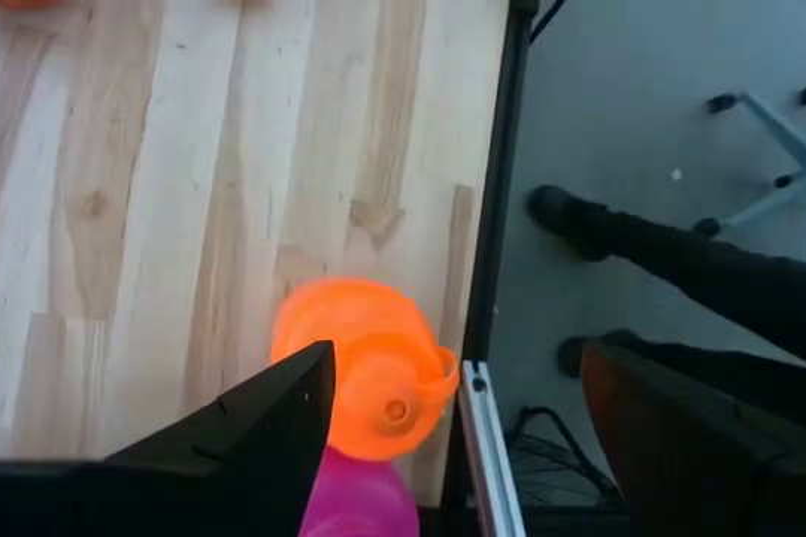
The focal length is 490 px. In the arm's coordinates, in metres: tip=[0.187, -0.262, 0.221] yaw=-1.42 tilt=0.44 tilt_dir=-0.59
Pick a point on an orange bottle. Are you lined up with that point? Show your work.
Orange bottle: pixel (363, 366)
Where the gripper would land: (400, 325)
Gap right in the picture ≈ -0.013 m
Gap up in the picture ≈ -0.012 m
Picture right, in the arm's axes = (cos(yaw), sin(yaw)) = (cos(-1.42), sin(-1.42)) = (0.150, -0.989)
Picture up, in the arm's axes = (-sin(yaw), cos(yaw)) = (0.989, 0.150)
Move = gap right × picture right + gap up × picture up = -0.013 × (0.150, -0.989) + (-0.012) × (0.989, 0.150) = (-0.014, 0.011) m
Goal = tip + move = (0.187, -0.262) + (-0.014, 0.011) = (0.173, -0.251) m
Distance to move = √((-0.014)² + 0.011²) = 0.018 m
Lined up (within 0.02 m)? 0.018 < 0.02, so yes
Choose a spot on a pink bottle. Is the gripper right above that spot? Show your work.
Pink bottle: pixel (358, 500)
Where the gripper would land: (400, 325)
Gap right in the picture ≈ -0.006 m
Gap up in the picture ≈ -0.081 m
Picture right, in the arm's axes = (cos(yaw), sin(yaw)) = (cos(-1.42), sin(-1.42)) = (0.150, -0.989)
Picture up, in the arm's axes = (-sin(yaw), cos(yaw)) = (0.989, 0.150)
Move = gap right × picture right + gap up × picture up = -0.006 × (0.150, -0.989) + (-0.081) × (0.989, 0.150) = (-0.081, -0.006) m
Goal = tip + move = (0.187, -0.262) + (-0.081, -0.006) = (0.106, -0.268) m
Distance to move = √((-0.081)² + (-0.006)²) = 0.081 m
Lined up (within 0.02 m)? 0.081 ≥ 0.02, so no
